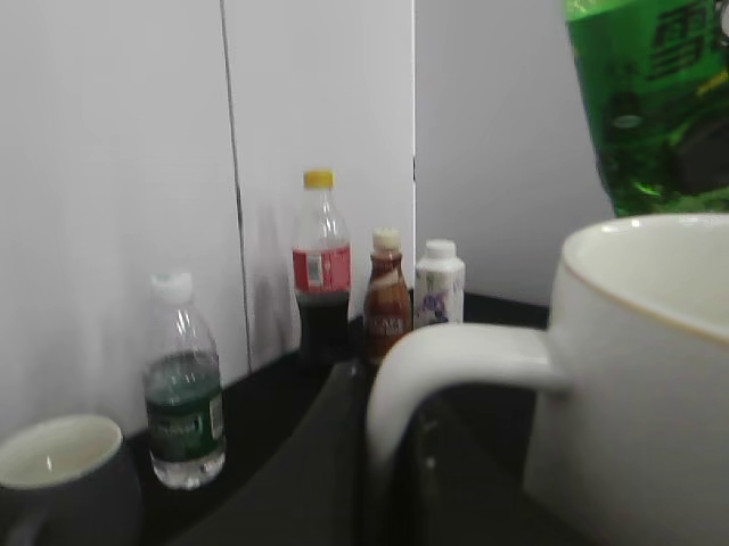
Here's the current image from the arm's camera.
> how about point (x=17, y=453), is it farther than 30 centimeters from the camera
yes
> Distance from the small white bottle at (x=439, y=286) to the cola bottle at (x=321, y=274)? No need to be exact.
20 centimeters or so.
> Okay, point (x=134, y=490) versus the small white bottle at (x=439, y=286): which one's closer to the camera?
Point (x=134, y=490) is closest.
> From this vantage point, how far off is point (x=222, y=453)? No need to be exact.
48 centimeters, roughly.
> From the camera's viewpoint, is the brown drink bottle at (x=386, y=298) closer in than point (x=163, y=269)?
no
> Length of the straight line joining point (x=463, y=397) and point (x=134, y=490)? No need to be exact.
Around 32 centimeters, point to point.
> i need the depth for the cola bottle at (x=321, y=274)
No need to be exact.
About 58 centimeters.
